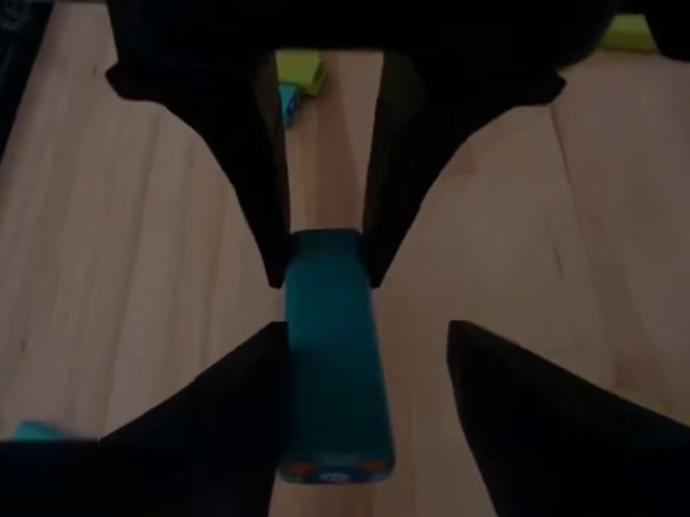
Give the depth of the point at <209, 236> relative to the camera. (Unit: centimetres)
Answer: 28 cm
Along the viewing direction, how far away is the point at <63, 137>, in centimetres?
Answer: 34 cm
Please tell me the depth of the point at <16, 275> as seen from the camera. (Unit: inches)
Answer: 12 in
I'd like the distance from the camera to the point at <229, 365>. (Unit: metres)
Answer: 0.08 m
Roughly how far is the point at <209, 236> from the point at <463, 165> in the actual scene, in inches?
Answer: 6 in
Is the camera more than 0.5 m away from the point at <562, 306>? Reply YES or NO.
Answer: NO
